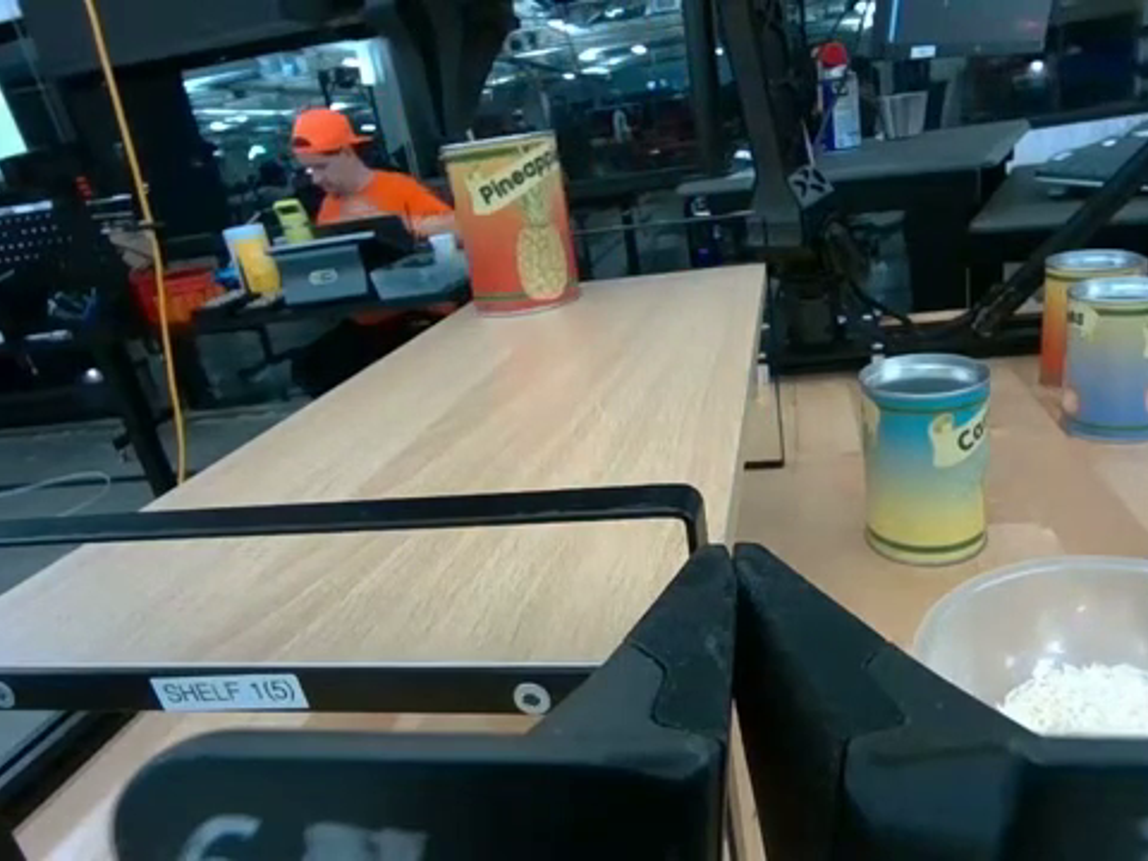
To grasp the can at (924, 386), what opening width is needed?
It's about 2.4 inches across.

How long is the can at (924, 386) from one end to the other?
About 4.5 inches.

